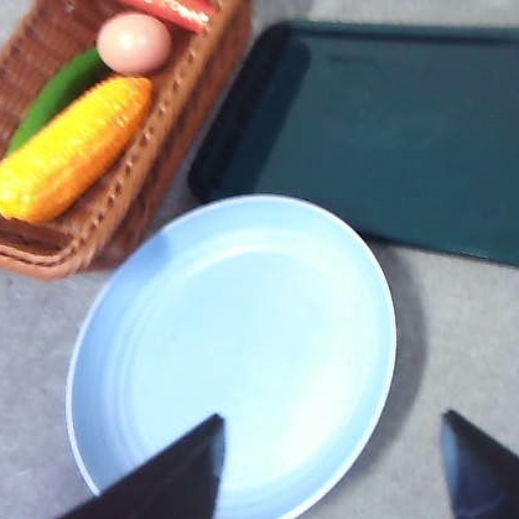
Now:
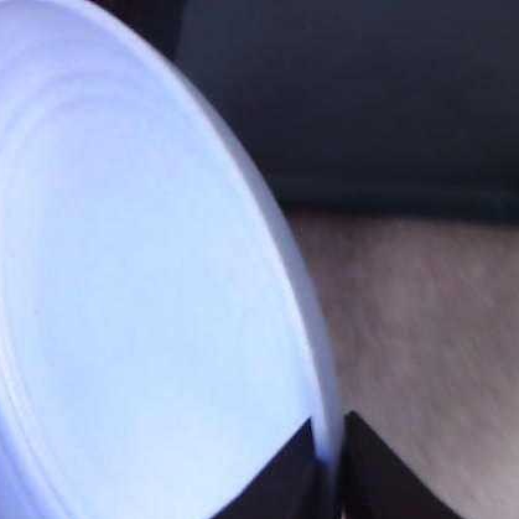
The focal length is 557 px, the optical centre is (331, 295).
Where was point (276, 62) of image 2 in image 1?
[371, 139]
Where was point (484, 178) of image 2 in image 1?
[516, 235]
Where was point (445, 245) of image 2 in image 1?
[480, 278]
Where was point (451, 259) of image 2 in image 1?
[484, 287]
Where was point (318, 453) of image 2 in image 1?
on the gripper
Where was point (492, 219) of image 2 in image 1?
out of view
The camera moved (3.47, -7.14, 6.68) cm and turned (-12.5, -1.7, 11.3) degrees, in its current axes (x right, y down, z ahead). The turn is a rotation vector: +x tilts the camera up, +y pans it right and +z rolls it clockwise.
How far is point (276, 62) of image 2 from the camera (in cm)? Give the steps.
In image 1: (371, 139)
Lens distortion: small
Corrected for the turn = (371, 139) rotated by (12.5, 1.7, -11.3) degrees = (345, -10)
Disparity in y = -10 - 62 = -72 px
Pixels from centre = -10 - 295 = -305 px
Depth = (focal length · move down - pixels from centre · move ahead) / disparity = (557 · (-7.14) - (-305) · 6.68) / (-72) = (-3976.98 - (-2037.4)) / (-72) = -1939.58 / (-72) = 26.9 cm
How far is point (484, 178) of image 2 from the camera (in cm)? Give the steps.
In image 1: (516, 235)
Lens distortion: small
Corrected for the turn = (516, 235) rotated by (12.5, 1.7, -11.3) degrees = (517, 66)
Disparity in y = 66 - 178 = -112 px
Pixels from centre = 66 - 295 = -229 px
Depth = (focal length · move down - pixels from centre · move ahead) / disparity = (557 · (-7.14) - (-229) · 6.68) / (-112) = (-3976.98 - (-1529.72)) / (-112) = -2447.26 / (-112) = 21.9 cm
